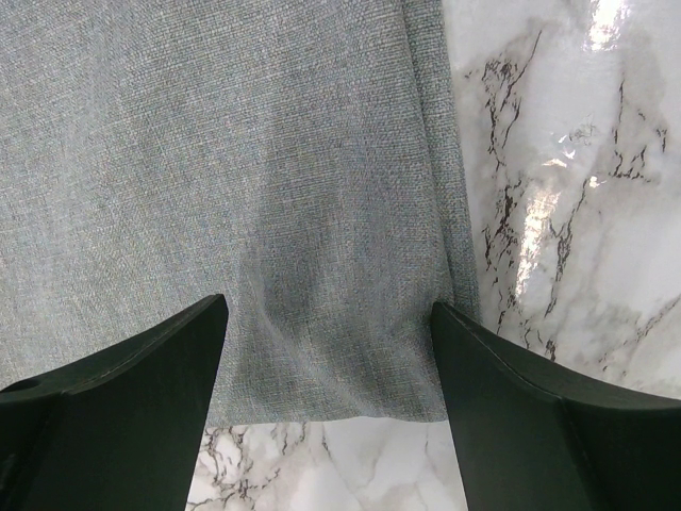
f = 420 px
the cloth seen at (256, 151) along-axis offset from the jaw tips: 0.04 m.
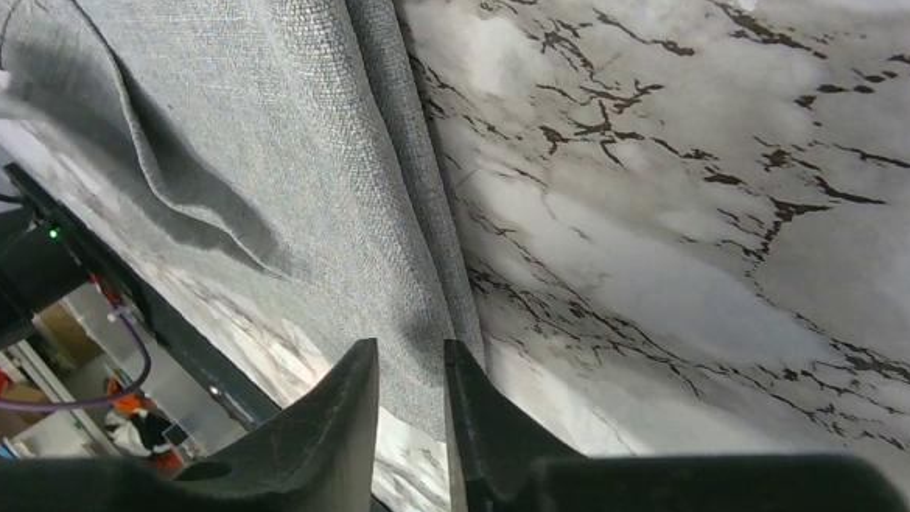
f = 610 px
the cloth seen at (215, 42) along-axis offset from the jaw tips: 0.07 m.
